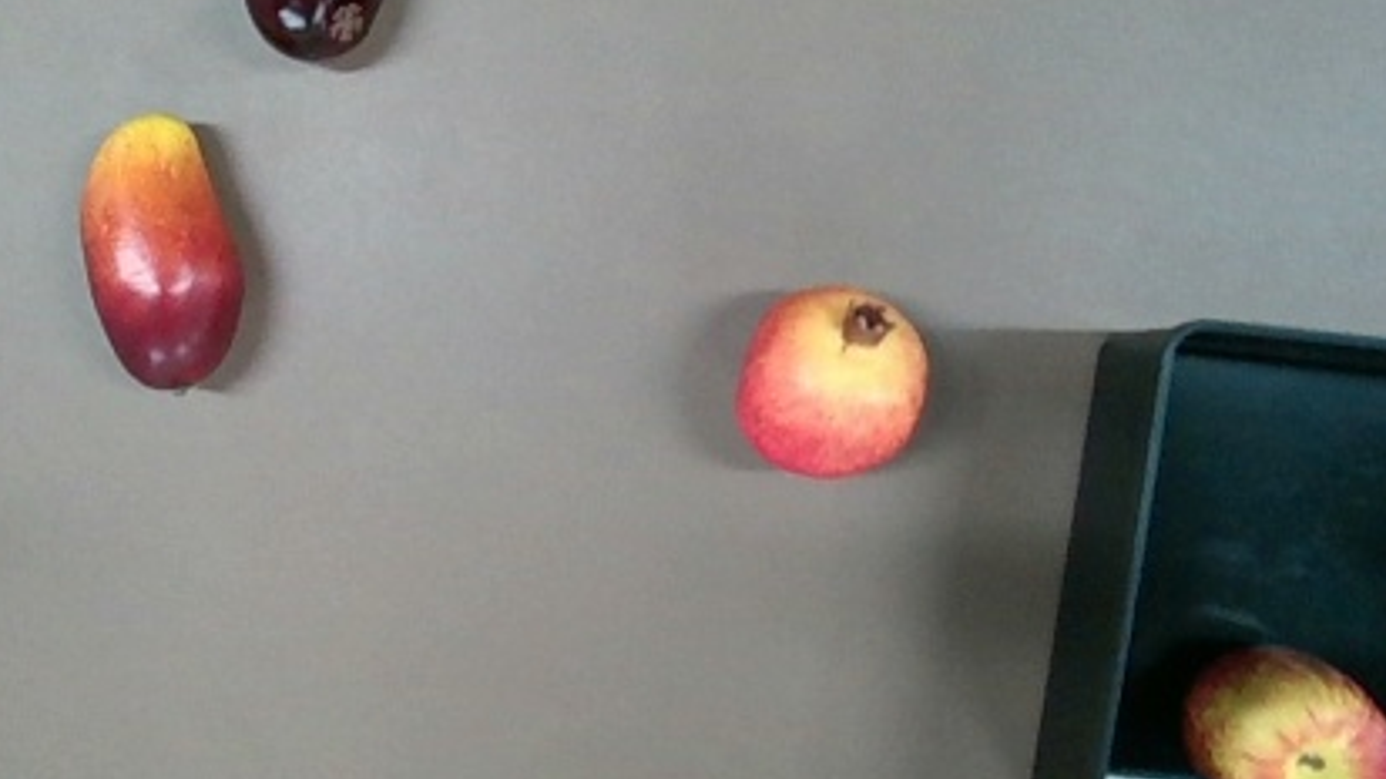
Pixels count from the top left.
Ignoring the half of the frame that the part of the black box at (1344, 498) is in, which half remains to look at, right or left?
left
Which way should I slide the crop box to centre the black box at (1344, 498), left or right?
right
